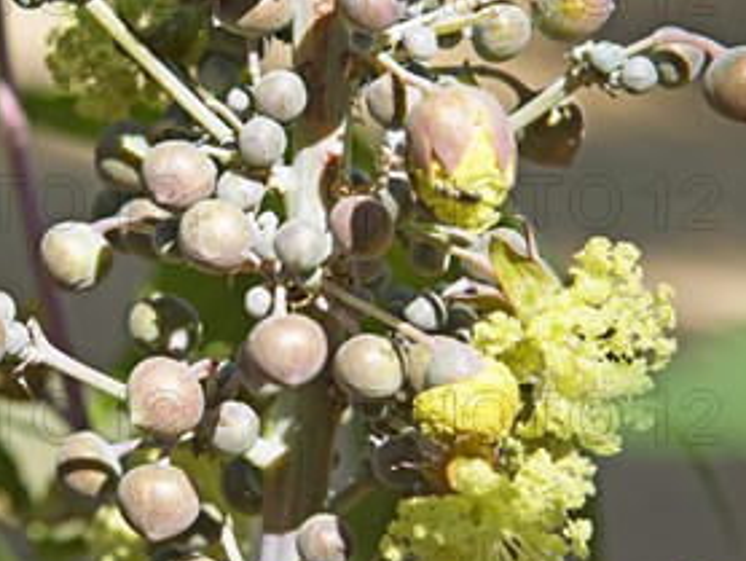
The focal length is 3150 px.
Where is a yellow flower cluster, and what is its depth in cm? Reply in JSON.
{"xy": [586, 347], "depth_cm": 36.9}
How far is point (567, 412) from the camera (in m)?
0.373
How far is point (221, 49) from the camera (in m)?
0.405
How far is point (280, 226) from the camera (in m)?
0.389
